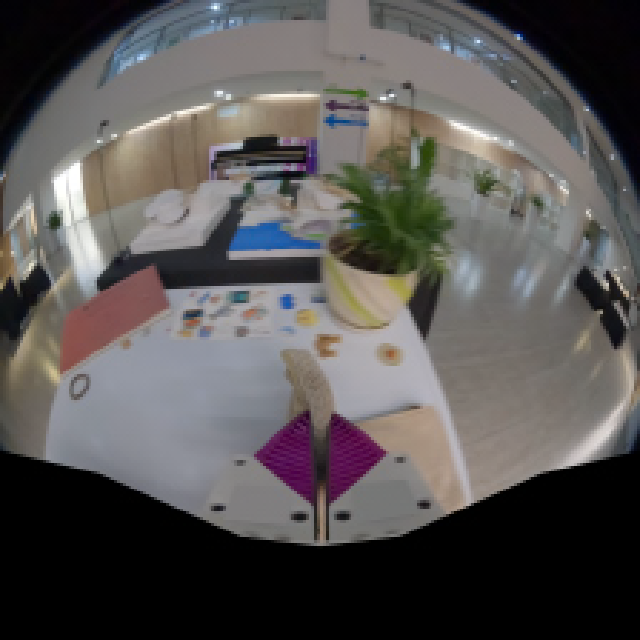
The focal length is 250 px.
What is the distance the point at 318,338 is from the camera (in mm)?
461

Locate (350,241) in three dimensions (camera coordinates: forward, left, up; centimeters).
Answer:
(46.9, -5.8, 15.1)

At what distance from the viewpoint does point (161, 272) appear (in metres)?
0.666

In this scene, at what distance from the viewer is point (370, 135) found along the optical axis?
160.94 inches

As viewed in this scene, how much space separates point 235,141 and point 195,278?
16.491 ft

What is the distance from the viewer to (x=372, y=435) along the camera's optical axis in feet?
0.977

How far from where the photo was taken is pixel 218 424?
1.064 feet

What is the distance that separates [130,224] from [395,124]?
18.048 feet

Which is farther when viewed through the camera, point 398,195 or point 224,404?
point 224,404

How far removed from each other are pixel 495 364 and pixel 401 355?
5.014 ft

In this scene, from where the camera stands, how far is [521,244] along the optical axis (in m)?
3.441

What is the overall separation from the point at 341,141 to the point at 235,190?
7.458 feet

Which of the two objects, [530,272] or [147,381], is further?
[530,272]

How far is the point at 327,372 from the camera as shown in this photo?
0.407m

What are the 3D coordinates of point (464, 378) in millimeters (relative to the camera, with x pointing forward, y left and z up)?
(1379, -921, -381)

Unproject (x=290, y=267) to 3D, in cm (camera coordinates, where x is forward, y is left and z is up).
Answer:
(68.7, 8.5, 14.5)

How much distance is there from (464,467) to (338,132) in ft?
11.439

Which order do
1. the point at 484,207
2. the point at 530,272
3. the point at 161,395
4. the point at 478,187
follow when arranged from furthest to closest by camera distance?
the point at 484,207 → the point at 478,187 → the point at 530,272 → the point at 161,395

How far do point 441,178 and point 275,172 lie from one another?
3864 mm

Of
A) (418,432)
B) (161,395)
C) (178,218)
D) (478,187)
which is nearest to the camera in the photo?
(418,432)

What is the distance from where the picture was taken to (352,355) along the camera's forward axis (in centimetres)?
43.6

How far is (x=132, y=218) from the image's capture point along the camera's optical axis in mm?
3265
